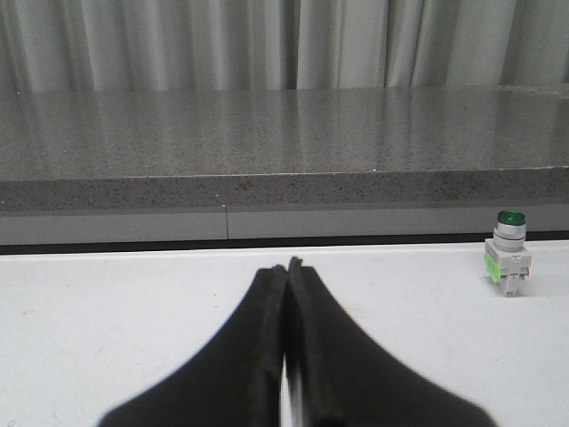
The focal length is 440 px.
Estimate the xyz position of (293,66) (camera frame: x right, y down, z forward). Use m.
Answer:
(0.022, -0.370, 1.106)

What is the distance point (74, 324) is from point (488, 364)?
0.365 metres

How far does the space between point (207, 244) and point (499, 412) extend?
1.171 feet

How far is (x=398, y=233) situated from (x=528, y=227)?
0.501 ft

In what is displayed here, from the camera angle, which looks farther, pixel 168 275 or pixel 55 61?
pixel 55 61

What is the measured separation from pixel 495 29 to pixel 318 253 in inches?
34.63

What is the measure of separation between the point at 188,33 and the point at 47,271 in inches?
30.12

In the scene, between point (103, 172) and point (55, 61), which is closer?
point (103, 172)

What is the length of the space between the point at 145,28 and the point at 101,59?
0.435 ft

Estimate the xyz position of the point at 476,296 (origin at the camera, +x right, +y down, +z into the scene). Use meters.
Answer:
(0.190, 0.082, 0.447)

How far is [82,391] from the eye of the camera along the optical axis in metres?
0.350

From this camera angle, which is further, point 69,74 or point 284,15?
point 69,74

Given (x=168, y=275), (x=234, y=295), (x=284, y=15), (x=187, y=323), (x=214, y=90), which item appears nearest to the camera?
(x=187, y=323)

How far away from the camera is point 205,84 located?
112.1 centimetres

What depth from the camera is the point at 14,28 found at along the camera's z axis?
1044mm

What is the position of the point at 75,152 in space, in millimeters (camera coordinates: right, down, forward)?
(-285, -83, 607)

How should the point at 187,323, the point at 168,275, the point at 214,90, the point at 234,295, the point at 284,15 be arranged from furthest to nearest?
the point at 214,90 → the point at 284,15 → the point at 168,275 → the point at 234,295 → the point at 187,323

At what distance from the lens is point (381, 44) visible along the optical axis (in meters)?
1.053

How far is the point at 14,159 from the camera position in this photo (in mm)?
586

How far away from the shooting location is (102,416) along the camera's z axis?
329mm

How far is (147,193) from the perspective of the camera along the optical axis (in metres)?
0.515

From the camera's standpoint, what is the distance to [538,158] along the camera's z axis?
1.754 feet

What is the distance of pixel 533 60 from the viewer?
1151mm
